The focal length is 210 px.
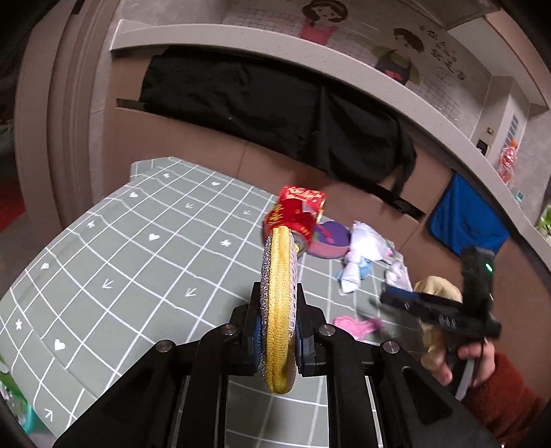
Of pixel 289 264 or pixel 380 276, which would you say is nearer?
pixel 289 264

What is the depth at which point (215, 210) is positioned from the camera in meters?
0.35

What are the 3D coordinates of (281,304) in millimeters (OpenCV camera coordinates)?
(2, 29, 82)

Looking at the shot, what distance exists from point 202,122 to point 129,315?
41.3 centimetres

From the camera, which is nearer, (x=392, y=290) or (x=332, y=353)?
(x=332, y=353)

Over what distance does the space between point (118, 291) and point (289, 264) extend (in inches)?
8.06

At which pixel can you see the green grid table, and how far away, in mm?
[138,258], 221 mm

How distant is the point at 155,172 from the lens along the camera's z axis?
374mm

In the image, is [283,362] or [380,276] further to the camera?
[380,276]

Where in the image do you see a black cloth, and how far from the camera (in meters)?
(276, 110), 0.354 meters

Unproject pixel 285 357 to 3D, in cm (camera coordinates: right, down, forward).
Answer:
(0.4, 5.3, 7.9)

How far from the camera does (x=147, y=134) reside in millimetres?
437

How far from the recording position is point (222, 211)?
0.36 meters

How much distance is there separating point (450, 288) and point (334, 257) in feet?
1.37

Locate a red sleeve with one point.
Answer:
[505, 395]

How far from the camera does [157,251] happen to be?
0.24m

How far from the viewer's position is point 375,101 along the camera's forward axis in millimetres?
313

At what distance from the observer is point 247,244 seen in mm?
315

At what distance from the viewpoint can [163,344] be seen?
0.216ft

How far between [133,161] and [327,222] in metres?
0.55
